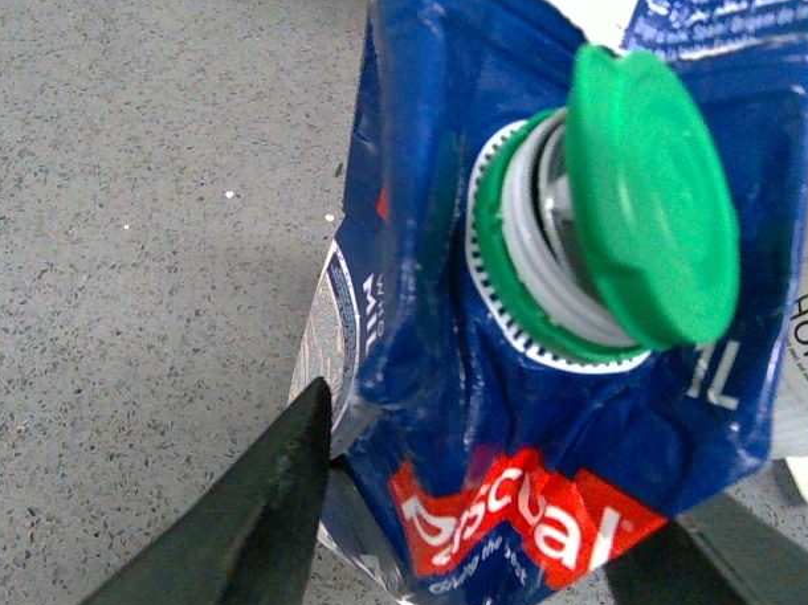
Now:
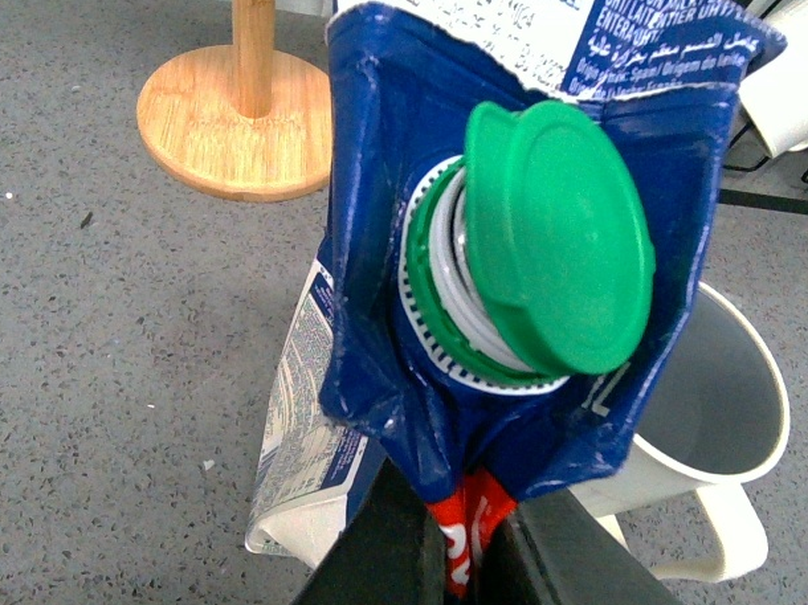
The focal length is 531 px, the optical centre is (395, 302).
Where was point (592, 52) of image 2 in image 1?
moved
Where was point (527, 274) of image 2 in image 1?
moved
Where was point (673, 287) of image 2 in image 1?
on the gripper
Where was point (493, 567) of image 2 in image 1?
on the gripper
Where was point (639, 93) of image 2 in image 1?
moved
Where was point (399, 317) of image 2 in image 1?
moved
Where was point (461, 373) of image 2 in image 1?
moved
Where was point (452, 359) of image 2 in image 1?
moved
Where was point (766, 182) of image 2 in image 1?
out of view
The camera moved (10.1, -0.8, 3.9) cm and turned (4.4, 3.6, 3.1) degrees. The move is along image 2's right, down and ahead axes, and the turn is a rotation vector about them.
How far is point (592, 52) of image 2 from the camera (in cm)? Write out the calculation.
Match in image 1: it moved, so can't triangulate
Depth: about 7.7 cm
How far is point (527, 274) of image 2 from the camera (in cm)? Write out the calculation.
Match in image 1: it moved, so can't triangulate
Depth: about 5.5 cm
